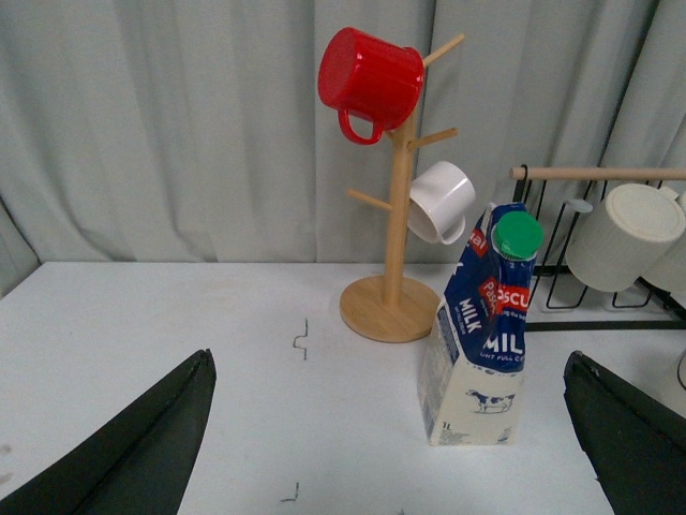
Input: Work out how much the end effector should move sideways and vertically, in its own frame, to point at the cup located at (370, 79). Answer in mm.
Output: 13 millimeters to the right, 27 millimeters up
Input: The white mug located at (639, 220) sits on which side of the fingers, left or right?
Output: right
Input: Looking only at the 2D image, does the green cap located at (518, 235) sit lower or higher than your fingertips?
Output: higher
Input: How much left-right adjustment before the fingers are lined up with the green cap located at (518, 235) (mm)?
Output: 101 millimeters to the right
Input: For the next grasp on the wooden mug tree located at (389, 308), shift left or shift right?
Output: right
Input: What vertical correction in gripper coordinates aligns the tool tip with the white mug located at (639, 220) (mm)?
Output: 97 millimeters down
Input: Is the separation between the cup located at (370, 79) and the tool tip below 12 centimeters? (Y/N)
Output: N
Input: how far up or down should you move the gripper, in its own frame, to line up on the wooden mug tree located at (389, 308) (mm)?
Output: 230 millimeters down
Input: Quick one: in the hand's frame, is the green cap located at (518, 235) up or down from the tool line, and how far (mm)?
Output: 48 millimeters down
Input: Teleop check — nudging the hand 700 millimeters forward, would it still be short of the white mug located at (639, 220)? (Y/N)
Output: N
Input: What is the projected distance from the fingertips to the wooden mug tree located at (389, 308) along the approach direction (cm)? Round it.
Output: 34 centimeters
